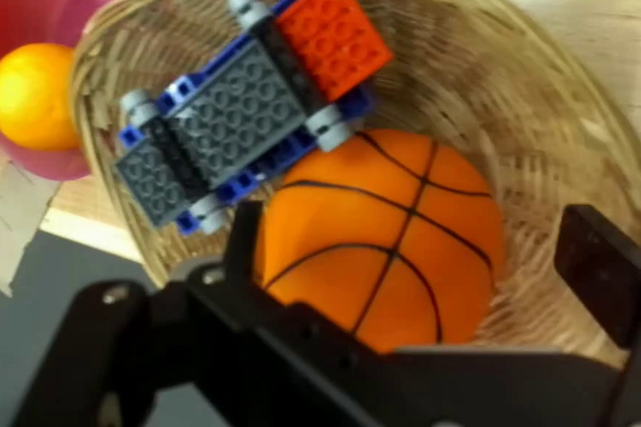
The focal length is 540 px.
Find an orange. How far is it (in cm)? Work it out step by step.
Position in the image: (28, 88)
Edge pixels: (28, 45), (36, 149)
Size in the image = sqrt((36 - 28)**2 + (149 - 45)**2) = 104 px
True size ~ 5.0 cm
Depth = focal length * true size / size in the image = 540 * 5.0 / 104 = 26.0 cm
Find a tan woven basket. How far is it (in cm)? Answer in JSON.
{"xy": [483, 87], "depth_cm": 18.6}
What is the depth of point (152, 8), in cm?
19.2
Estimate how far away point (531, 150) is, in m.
0.188
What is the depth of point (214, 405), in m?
0.109
